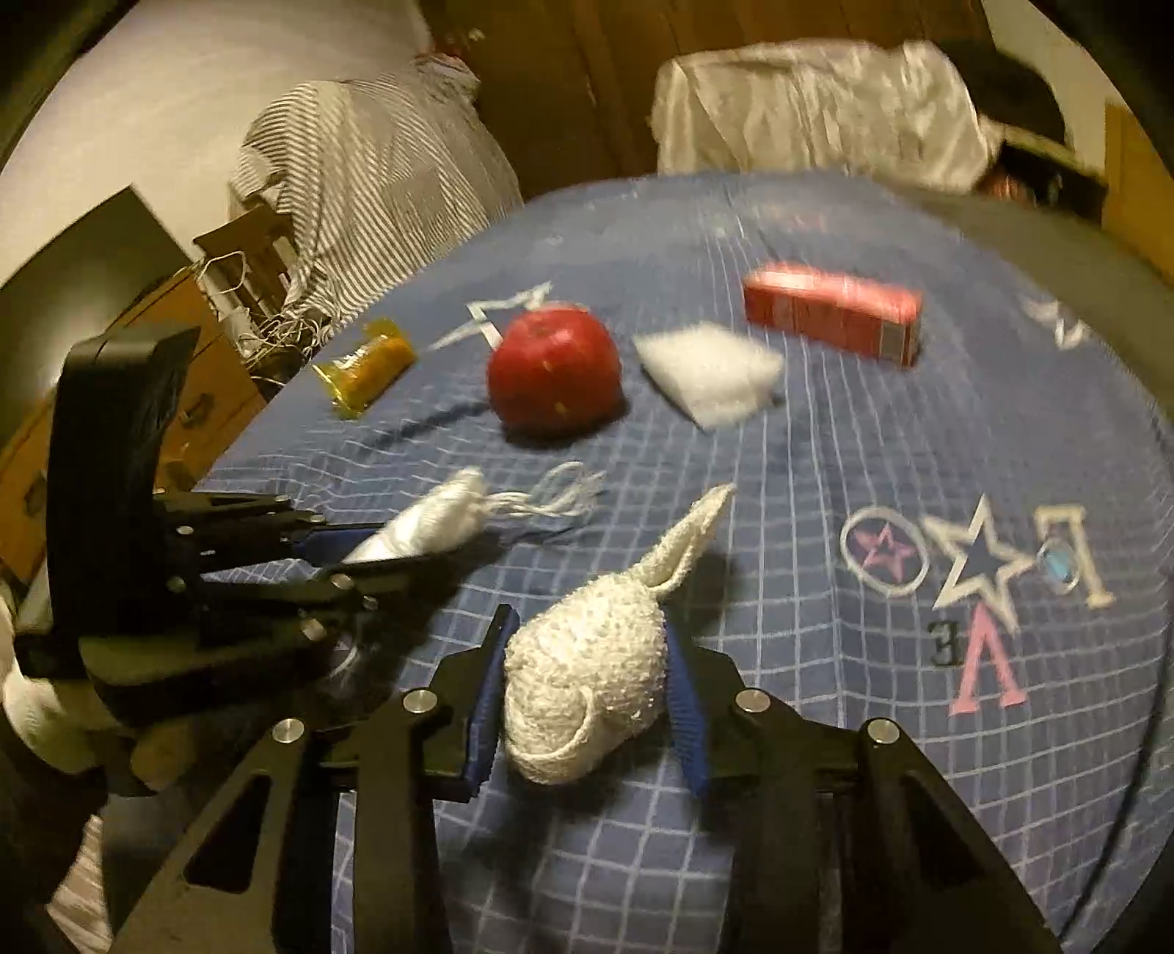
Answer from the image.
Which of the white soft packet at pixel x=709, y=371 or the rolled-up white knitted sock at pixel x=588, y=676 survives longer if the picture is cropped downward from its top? The rolled-up white knitted sock.
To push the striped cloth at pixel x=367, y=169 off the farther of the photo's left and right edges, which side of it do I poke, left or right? Left.
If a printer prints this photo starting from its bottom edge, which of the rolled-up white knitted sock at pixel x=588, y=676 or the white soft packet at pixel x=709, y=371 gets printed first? The rolled-up white knitted sock.
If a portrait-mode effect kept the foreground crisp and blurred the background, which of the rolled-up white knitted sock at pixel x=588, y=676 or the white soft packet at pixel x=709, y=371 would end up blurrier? The white soft packet.
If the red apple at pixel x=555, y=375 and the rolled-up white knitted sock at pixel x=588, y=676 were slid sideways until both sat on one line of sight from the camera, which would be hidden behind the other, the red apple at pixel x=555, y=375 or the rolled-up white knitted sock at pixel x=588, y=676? The red apple.
